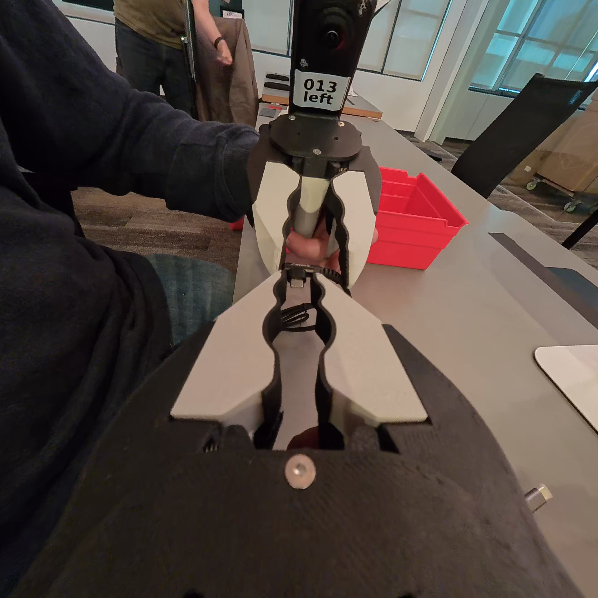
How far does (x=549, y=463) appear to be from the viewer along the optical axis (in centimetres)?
24.7

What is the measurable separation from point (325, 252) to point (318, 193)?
5.4 cm

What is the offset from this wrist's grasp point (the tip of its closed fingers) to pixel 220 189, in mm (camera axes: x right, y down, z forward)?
(-95, -117, 151)

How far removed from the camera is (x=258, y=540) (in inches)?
1.62

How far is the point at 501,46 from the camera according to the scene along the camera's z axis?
3.762 m

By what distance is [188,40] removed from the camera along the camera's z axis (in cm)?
109.2

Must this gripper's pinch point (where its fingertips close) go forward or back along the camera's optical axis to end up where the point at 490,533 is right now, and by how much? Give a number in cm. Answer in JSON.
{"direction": "back", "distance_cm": 11.1}

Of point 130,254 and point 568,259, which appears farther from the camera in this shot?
point 568,259

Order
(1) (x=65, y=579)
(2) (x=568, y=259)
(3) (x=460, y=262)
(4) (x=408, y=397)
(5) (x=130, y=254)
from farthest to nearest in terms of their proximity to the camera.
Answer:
(2) (x=568, y=259) → (3) (x=460, y=262) → (5) (x=130, y=254) → (4) (x=408, y=397) → (1) (x=65, y=579)

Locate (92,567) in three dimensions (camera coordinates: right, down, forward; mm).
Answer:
(-32, 41, 38)

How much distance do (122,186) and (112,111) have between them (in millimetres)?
85

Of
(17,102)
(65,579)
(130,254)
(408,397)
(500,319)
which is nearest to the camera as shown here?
(65,579)

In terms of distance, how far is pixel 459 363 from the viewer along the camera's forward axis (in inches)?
12.55

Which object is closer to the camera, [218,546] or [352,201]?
[218,546]

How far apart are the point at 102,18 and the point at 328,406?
198.65 inches

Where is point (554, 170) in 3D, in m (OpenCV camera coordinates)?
(2.988, -1.497, 2.930)

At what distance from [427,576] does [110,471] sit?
2.41 inches

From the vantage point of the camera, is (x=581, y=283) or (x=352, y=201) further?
(x=581, y=283)

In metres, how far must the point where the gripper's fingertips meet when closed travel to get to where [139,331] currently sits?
0.215

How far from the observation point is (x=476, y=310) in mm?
397

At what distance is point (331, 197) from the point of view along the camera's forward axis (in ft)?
0.598

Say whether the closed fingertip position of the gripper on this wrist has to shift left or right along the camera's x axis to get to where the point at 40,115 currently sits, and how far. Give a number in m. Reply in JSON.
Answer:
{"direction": "left", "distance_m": 0.251}

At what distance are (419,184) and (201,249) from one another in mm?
1301

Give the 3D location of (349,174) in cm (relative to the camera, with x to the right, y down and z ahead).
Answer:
(3.8, -9.3, 18.7)

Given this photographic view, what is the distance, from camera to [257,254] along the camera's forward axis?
421 millimetres

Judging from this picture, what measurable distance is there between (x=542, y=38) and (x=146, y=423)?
6.496m

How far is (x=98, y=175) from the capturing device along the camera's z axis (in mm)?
319
